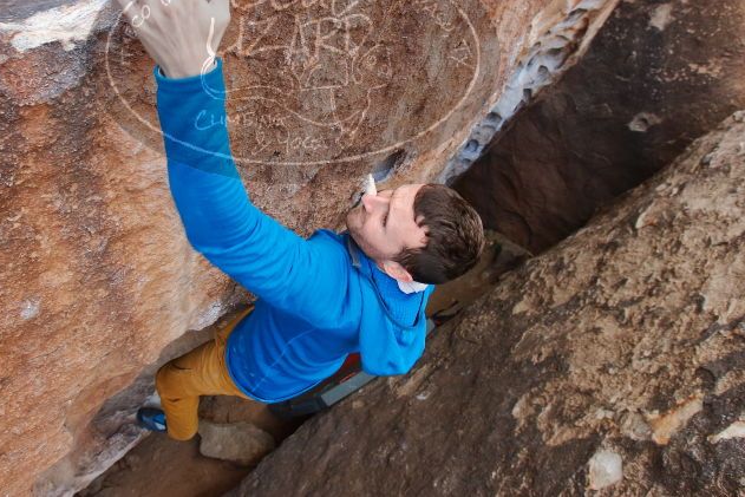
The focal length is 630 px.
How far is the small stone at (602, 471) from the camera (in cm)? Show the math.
Edges: (604, 448), (604, 488)
Real size ≈ 9.1 cm
Size in the image = 488 - 448 = 40 px
Distance from the camera = focal length · real size / size in the image = 630 · 9.1 / 40 = 143.3 cm
